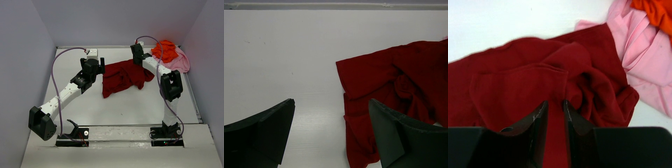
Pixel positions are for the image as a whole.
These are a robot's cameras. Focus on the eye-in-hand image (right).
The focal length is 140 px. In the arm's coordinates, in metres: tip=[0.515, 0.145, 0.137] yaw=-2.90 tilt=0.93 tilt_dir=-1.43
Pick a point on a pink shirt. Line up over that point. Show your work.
Pink shirt: pixel (647, 52)
Going straight down, the gripper lands at: (553, 101)
Gap right in the picture: about 0.165 m
Gap up in the picture: about 0.078 m
Picture right, in the arm's axes = (cos(yaw), sin(yaw)) = (cos(-2.90), sin(-2.90)) = (-0.971, -0.239)
Picture up, in the arm's axes = (-sin(yaw), cos(yaw)) = (0.239, -0.971)
Move = gap right * picture right + gap up * picture up = 0.165 * (-0.971, -0.239) + 0.078 * (0.239, -0.971) = (-0.142, -0.115) m
Goal = tip + move = (0.515, 0.145) + (-0.142, -0.115) = (0.373, 0.030) m
Distance to move = sqrt((-0.142)^2 + (-0.115)^2) = 0.183 m
Lined up to begin with (within 0.02 m)? 0.183 >= 0.02, so no
